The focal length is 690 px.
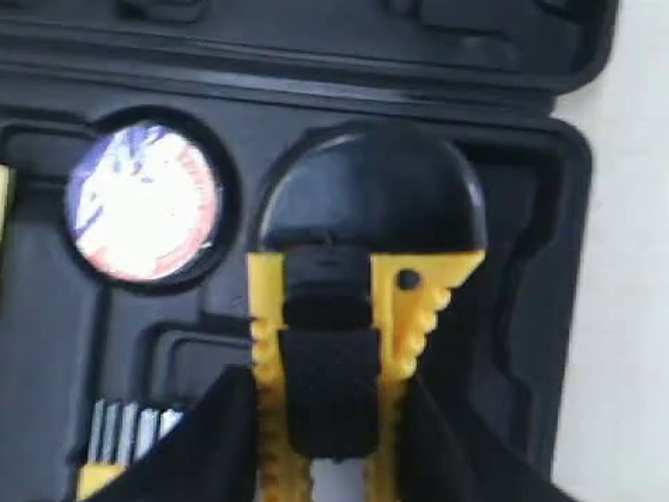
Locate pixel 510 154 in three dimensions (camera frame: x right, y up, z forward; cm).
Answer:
(5.8, 3.2, 23.0)

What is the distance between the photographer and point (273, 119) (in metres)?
0.228

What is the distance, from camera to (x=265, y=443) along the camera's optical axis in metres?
0.115

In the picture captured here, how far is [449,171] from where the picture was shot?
0.348ft

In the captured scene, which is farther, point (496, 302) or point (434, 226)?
point (496, 302)

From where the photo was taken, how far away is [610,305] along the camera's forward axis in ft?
0.810

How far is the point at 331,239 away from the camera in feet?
0.346

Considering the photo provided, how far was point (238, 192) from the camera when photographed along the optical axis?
0.230 meters

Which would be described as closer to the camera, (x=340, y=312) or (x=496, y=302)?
(x=340, y=312)

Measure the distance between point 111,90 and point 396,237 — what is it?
159 millimetres

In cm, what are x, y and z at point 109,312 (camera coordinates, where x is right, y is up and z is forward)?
(-7.9, -2.2, 24.2)

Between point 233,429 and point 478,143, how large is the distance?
0.157 m

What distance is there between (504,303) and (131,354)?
0.130 m

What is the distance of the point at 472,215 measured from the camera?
10.7cm

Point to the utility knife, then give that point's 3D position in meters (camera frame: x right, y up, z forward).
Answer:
[337,305], at (0.000, -0.008, 0.105)

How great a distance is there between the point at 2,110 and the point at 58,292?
68 mm

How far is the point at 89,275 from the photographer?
23.7 cm
